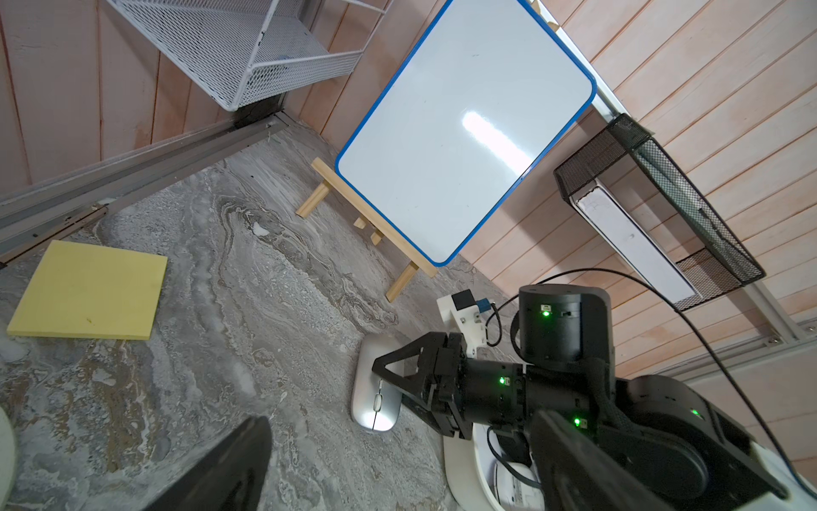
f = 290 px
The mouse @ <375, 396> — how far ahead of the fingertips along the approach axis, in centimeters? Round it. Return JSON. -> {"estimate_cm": 15}
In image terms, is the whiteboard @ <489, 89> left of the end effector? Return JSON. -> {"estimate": false}
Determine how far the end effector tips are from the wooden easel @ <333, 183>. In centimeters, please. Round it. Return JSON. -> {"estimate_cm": 34}
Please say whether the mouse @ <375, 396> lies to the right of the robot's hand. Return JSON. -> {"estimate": false}
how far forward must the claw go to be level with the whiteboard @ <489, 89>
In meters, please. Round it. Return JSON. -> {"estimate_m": 0.35}
